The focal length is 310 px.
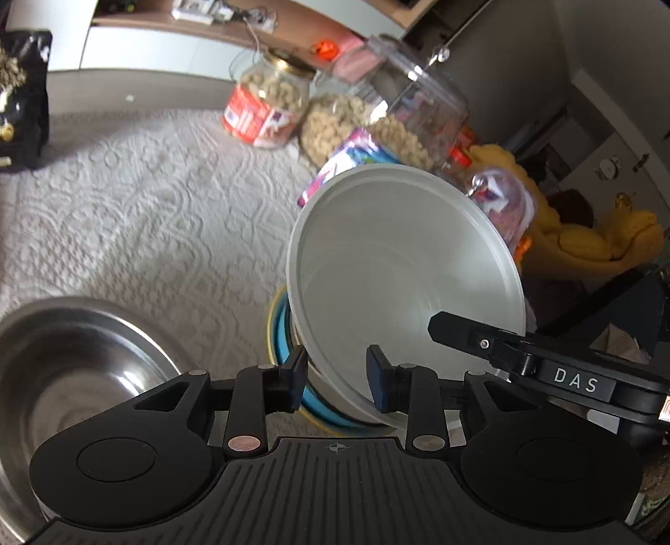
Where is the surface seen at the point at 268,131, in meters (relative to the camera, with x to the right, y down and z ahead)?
(-0.101, -0.218, 0.429)

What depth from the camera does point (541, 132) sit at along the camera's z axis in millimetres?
3730

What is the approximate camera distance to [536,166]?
2.774 metres

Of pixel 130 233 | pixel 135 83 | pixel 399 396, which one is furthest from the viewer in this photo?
pixel 135 83

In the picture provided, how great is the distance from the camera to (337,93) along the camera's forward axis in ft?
1.441

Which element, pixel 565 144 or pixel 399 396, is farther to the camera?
pixel 565 144

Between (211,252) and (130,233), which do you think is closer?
(130,233)

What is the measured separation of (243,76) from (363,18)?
1564 millimetres

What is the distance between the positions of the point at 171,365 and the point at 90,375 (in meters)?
0.077

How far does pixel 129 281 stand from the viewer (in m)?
0.233

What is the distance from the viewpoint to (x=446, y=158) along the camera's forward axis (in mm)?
503

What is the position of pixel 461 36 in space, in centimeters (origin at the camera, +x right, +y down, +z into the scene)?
(108.3, -207.2, 195.4)

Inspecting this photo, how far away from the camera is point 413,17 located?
57.73 inches

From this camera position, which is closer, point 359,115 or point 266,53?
point 266,53

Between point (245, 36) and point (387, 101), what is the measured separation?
4.685 ft

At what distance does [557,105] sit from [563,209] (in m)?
2.775

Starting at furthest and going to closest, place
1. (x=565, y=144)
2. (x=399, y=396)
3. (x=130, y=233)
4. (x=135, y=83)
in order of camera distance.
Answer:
1. (x=565, y=144)
2. (x=135, y=83)
3. (x=130, y=233)
4. (x=399, y=396)

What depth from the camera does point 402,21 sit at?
4.960 feet

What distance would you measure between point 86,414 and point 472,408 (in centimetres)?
23.4

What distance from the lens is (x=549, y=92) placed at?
3.160 m

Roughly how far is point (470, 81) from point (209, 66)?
2.582 metres

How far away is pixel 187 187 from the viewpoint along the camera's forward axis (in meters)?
0.329

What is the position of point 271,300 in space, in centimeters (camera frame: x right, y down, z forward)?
(-6.6, 2.4, 31.4)
